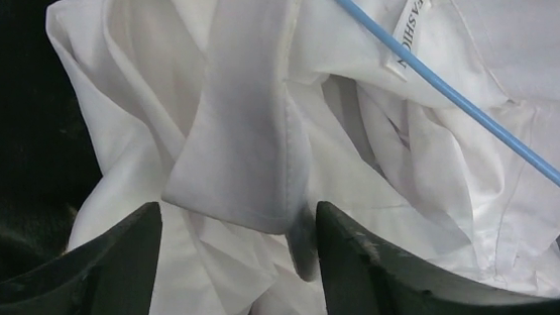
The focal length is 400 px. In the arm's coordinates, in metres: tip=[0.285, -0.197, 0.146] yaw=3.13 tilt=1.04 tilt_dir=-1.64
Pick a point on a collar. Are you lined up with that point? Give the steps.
Collar: pixel (247, 101)
Going straight down, the gripper lands at: (237, 211)
Offset right in the image ≈ 0.001 m
Offset up in the image ≈ 0.032 m
Image right, in the arm's axes = (cos(yaw), sin(yaw)) = (cos(3.13), sin(3.13)) = (-1.000, 0.012)
Image up, in the arm's axes = (-sin(yaw), cos(yaw)) = (-0.012, -1.000)
Move = offset right × image right + offset up × image up = 0.001 × (-1.000, 0.012) + 0.032 × (-0.012, -1.000) = (-0.001, -0.032) m
Goal = tip + move = (0.285, -0.197) + (-0.001, -0.032) = (0.284, -0.229) m
Length of the move = √((-0.001)² + (-0.032)²) = 0.032 m
Lined up (within 0.02 m)? 0.032 ≥ 0.02, so no
